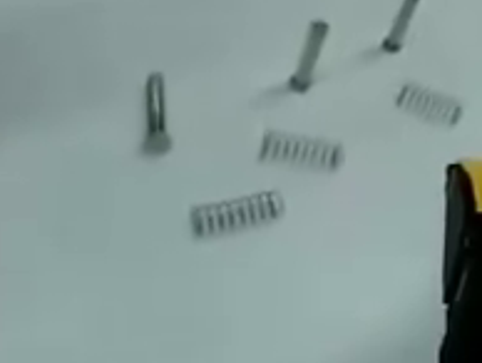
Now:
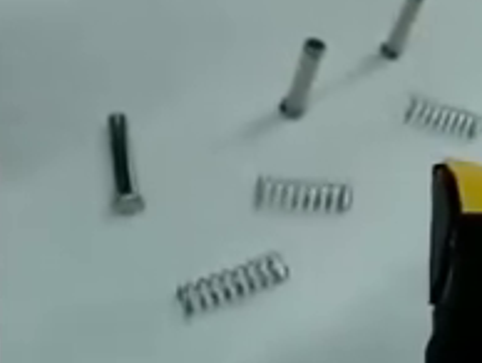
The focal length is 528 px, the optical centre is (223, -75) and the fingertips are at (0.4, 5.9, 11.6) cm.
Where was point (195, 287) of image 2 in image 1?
[206, 208]
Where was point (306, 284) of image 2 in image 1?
[298, 220]
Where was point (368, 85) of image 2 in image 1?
[369, 72]
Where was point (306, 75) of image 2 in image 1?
[312, 52]
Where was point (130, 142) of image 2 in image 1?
[165, 96]
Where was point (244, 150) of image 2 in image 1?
[257, 111]
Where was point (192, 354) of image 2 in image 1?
[200, 271]
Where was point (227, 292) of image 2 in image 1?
[231, 216]
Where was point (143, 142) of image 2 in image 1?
[174, 97]
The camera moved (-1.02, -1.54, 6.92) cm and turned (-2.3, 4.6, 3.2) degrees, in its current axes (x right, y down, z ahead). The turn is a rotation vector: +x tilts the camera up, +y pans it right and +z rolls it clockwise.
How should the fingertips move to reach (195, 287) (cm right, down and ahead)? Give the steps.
Match in image 1: (206, 208)
Lens distortion: too large to triangulate
Depth: about 20.7 cm
Right of the camera: about -1.3 cm
Down from the camera: about 17.1 cm
From the fingertips = (right, down, depth) - fingertips = (-1.3, 17.1, 20.7) - (0.4, 5.9, 11.6) = (-1.7, 11.2, 9.1) cm
Between the fingers? no
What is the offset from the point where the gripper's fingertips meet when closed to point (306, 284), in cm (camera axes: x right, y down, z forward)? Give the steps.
Match in image 1: (298, 220)
Lens distortion: too large to triangulate
Depth: about 21.2 cm
Right of the camera: about 4.1 cm
Down from the camera: about 17.5 cm
From the fingertips = (right, down, depth) - fingertips = (4.1, 17.5, 21.2) - (0.4, 5.9, 11.6) = (3.7, 11.6, 9.6) cm
Between the fingers? no
